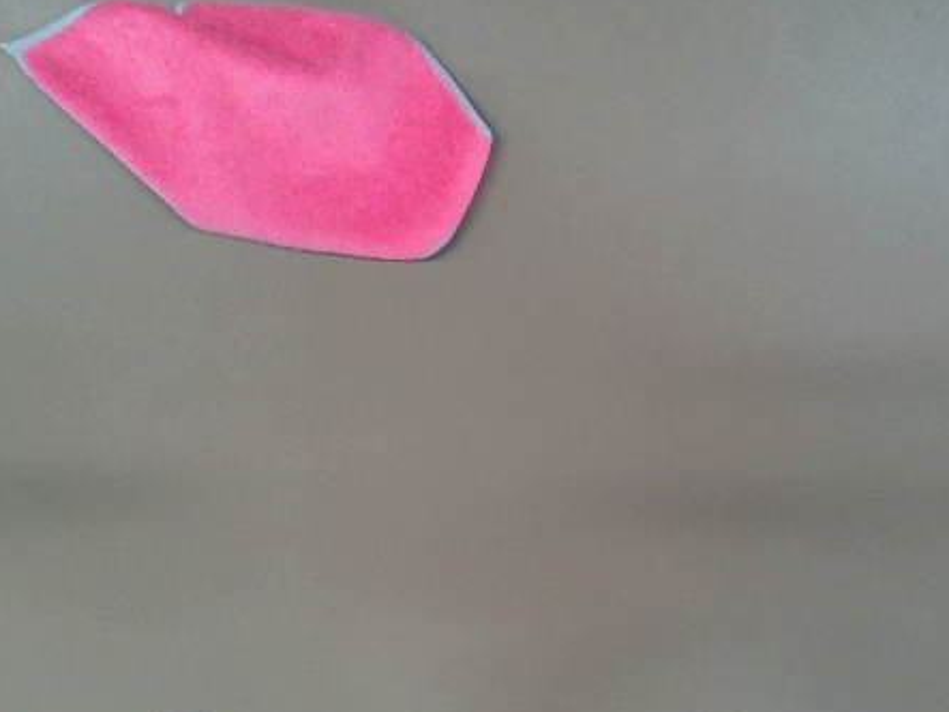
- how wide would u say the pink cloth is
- 0.140 m
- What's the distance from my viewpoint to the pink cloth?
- 0.520 m
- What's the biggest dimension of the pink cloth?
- 0.281 m
